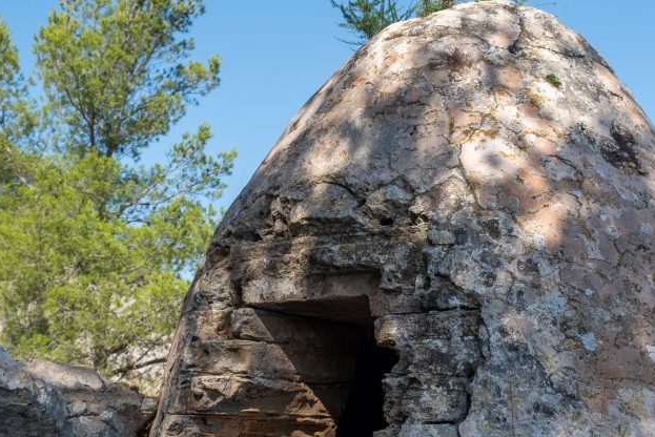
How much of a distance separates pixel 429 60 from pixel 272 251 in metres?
1.20

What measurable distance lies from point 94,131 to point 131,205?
143 cm

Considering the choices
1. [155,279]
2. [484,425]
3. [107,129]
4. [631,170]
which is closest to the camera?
[484,425]

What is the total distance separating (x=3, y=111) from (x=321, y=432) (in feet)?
35.8

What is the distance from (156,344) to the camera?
37.6ft

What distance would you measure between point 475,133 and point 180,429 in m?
1.94

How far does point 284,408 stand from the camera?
4.79 m

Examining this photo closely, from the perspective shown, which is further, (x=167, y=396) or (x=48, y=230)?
(x=48, y=230)

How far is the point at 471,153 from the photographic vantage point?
4.41 m

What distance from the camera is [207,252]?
17.1 feet

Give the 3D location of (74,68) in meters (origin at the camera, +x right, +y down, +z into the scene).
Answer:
(-3.38, -2.00, 14.03)

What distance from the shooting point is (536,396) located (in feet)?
12.4

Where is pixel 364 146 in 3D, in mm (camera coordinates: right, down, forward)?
(170, -329, 4635)

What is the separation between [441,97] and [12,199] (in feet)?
29.9

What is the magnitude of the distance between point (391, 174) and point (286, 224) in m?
0.57

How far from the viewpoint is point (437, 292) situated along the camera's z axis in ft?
13.3

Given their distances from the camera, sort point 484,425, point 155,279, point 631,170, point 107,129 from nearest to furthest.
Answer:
point 484,425 → point 631,170 → point 155,279 → point 107,129

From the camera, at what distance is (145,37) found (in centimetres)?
1432

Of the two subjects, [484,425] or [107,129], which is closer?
[484,425]

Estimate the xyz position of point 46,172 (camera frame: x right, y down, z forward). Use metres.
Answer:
(-3.41, -0.55, 12.69)

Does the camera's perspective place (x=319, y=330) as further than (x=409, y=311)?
Yes

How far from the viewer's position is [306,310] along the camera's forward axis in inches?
188

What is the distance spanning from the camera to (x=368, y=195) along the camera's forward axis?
443 centimetres
